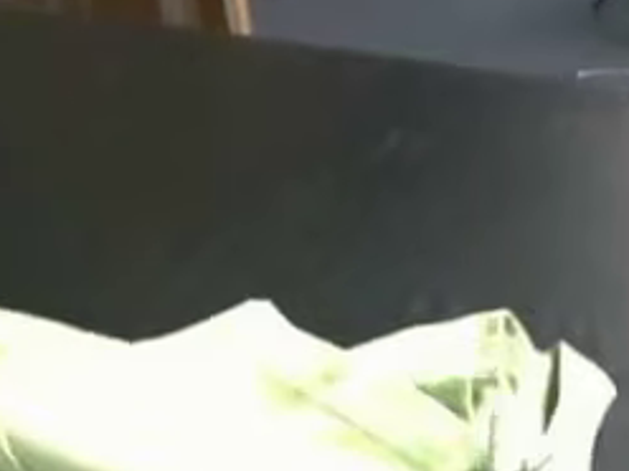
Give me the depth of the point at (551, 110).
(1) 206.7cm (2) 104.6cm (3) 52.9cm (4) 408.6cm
(3) 52.9cm

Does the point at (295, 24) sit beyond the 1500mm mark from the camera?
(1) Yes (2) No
(1) Yes

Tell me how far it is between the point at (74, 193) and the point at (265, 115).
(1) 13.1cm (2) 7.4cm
(1) 13.1cm

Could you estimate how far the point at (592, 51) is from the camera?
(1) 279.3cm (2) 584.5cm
(1) 279.3cm

